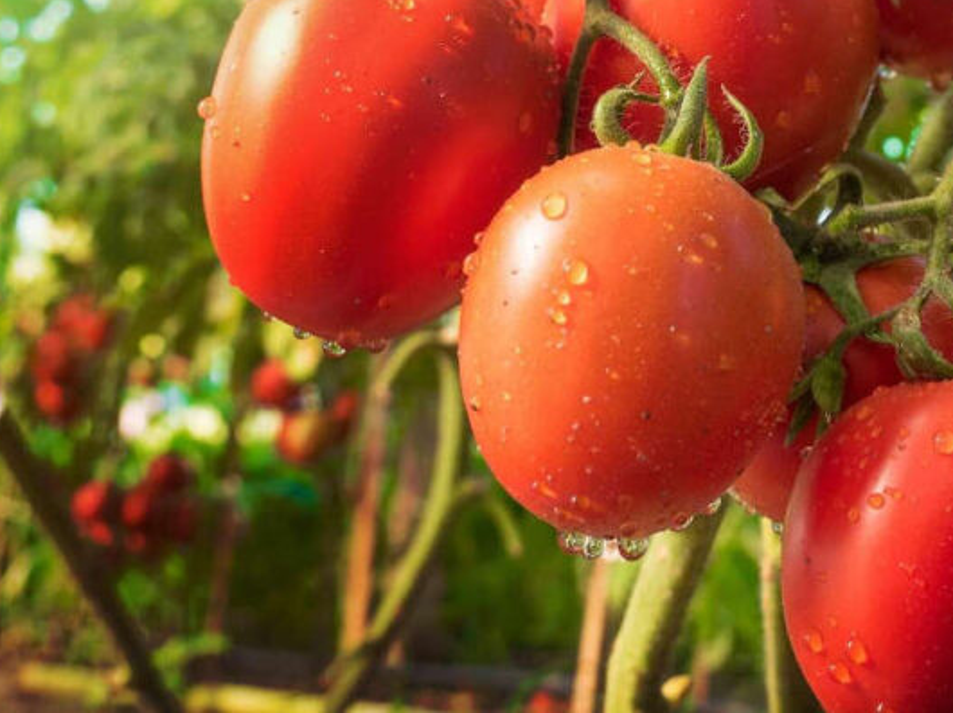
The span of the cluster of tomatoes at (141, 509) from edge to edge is 3.9 in.
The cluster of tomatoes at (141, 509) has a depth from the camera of 53.8 in.
